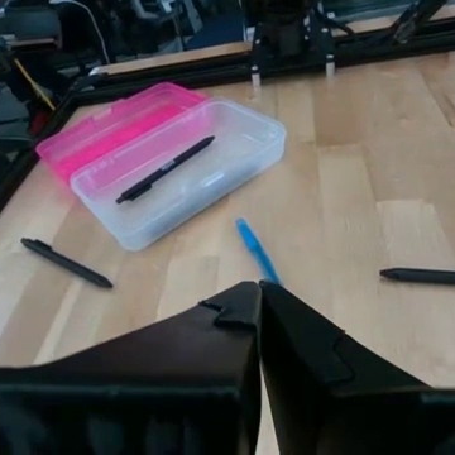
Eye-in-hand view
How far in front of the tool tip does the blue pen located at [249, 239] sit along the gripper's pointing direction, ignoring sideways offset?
24.7 centimetres
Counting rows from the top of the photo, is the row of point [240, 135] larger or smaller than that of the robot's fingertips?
smaller
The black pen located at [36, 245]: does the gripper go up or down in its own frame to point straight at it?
down
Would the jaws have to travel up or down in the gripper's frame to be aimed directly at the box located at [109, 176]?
down
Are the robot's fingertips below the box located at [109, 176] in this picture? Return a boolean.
true
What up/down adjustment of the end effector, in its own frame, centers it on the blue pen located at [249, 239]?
down: 7.7 centimetres
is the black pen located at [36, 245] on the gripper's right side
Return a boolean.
false
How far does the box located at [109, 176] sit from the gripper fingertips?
39.1 centimetres
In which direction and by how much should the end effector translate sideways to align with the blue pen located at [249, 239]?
right: 2.7 centimetres
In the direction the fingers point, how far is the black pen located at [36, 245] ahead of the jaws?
29.8 centimetres
